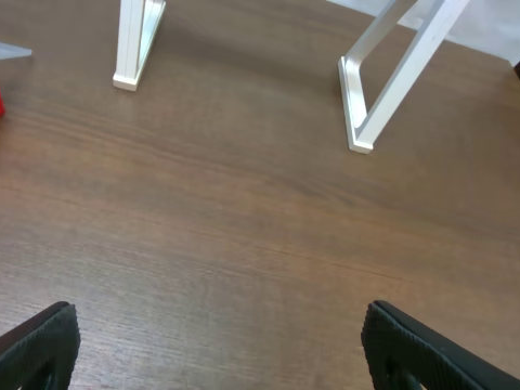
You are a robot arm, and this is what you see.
How far across, left or right, is the white stand at 365,122 from the jaws? (in centimeters) Close to 16.1 centimetres to the right.
Along the gripper's forward direction, how far do the fingertips have left to the white stand at 365,122? (in centimeters) 33.0 centimetres from the fingertips.
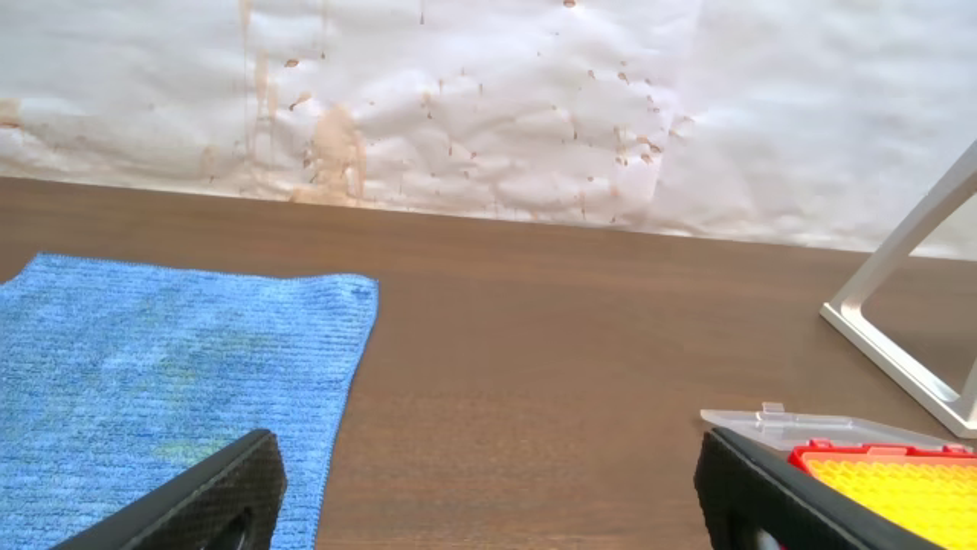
How far across, left or right, is the blue cloth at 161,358 from the jaws? (in centimeters) Close to 23.2 centimetres to the left.
Along the gripper's forward direction, how far do the fingertips have left to the blue cloth? (in centimeters) 19.3 centimetres from the fingertips.
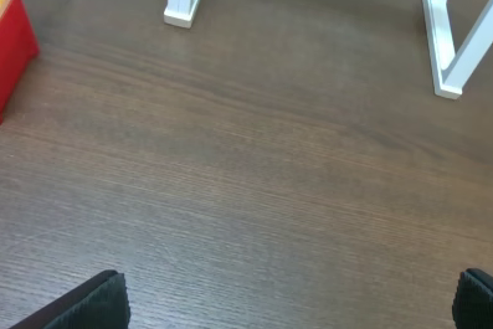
How far across, left or right, is the white stand at 455,65 from the jaws? (in centimeters) Close to 15.7 centimetres to the right.
Along the gripper's forward direction, how far do the fingertips have left to the white stand at 455,65? (in centimeters) 32.6 centimetres from the fingertips.
